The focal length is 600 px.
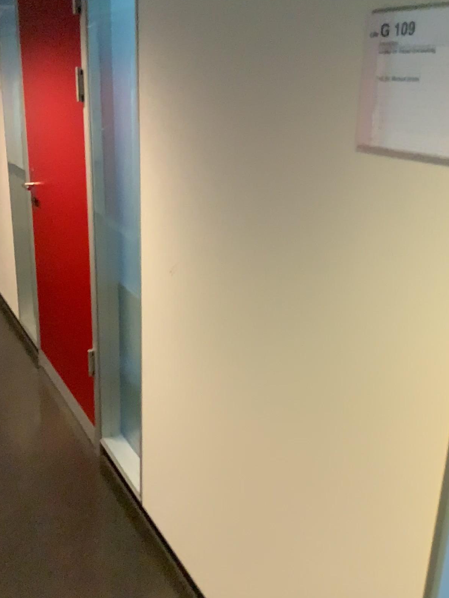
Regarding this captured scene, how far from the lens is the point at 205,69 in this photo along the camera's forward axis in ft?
4.71

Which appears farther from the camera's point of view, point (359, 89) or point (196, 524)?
point (196, 524)

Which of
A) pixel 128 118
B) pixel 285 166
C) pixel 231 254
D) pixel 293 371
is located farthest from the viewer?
pixel 128 118

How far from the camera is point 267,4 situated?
1.18 m

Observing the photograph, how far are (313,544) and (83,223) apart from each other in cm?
162

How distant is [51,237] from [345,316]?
1964 millimetres

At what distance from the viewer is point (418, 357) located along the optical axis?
3.19ft

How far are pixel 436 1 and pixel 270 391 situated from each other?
869mm

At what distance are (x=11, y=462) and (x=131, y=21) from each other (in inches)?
72.8

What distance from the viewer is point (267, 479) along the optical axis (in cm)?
146

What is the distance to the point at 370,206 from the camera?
102 centimetres

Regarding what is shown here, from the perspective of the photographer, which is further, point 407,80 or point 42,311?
point 42,311

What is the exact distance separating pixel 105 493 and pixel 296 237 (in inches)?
65.1

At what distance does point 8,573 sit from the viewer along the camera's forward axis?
2053 mm

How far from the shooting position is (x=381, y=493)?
1.11m

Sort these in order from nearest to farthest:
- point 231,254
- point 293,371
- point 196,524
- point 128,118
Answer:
point 293,371
point 231,254
point 196,524
point 128,118

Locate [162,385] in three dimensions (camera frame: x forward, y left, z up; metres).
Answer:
(1.96, 0.20, -0.28)

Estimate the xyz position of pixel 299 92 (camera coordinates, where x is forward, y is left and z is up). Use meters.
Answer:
(1.14, -0.14, 0.40)

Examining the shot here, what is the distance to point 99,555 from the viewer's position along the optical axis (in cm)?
214

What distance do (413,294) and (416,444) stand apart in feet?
0.84

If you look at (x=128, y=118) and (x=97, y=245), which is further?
(x=97, y=245)

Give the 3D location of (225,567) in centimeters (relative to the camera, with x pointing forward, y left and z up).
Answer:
(175, 0, -76)

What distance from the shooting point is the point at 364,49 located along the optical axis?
3.18 feet
